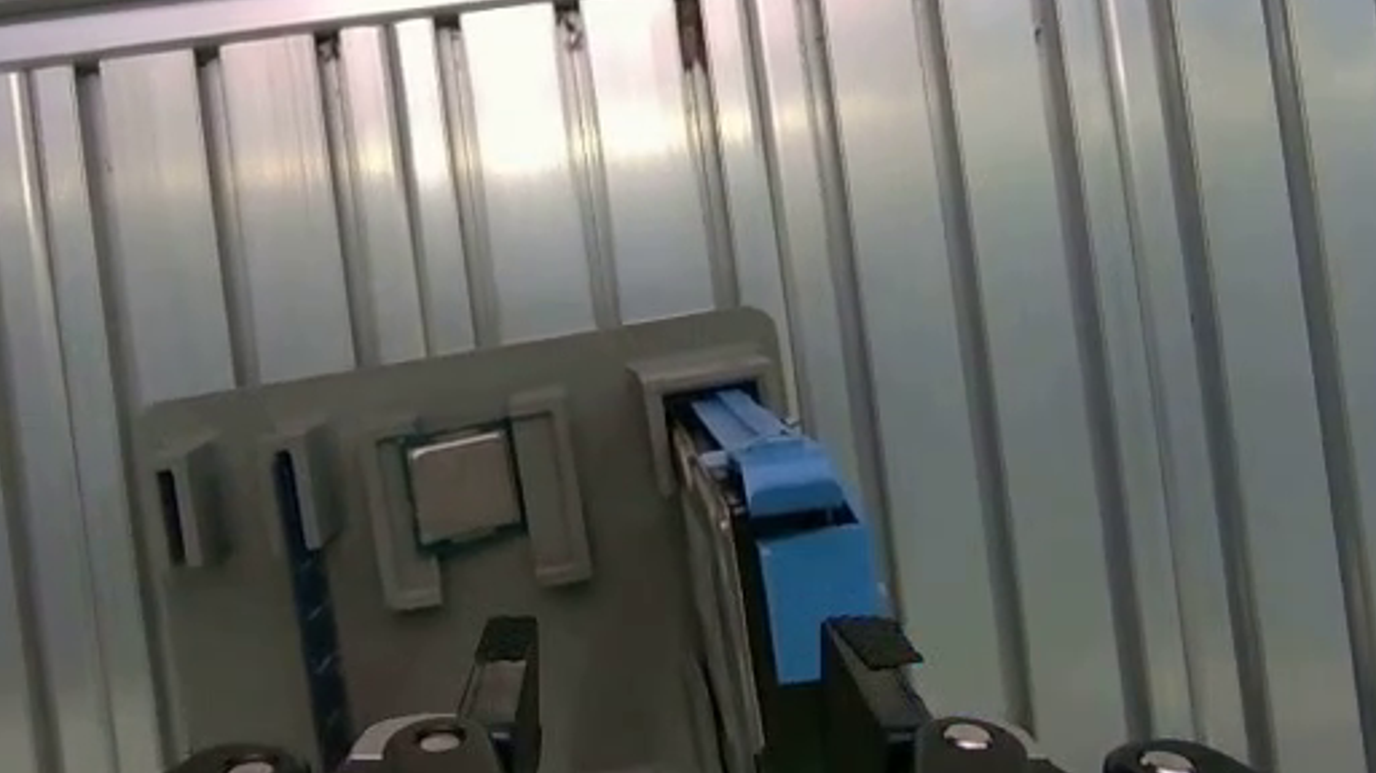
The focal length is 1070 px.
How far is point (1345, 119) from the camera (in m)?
0.361
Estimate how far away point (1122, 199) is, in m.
0.359
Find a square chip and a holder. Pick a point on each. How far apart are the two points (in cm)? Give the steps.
Square chip: at (462, 487), depth ≈ 33.2 cm
Holder: at (569, 398), depth ≈ 34.2 cm
Difference across the image ≈ 4.2 cm
Depth difference = 34.2 − 33.2 = 1.0 cm
Total distance = √(difference across the image² + depth difference²) = √(4.2² + 1.0²) = 4.3 cm
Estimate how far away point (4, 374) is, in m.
0.349
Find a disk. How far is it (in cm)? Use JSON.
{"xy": [773, 522], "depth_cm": 19.5}
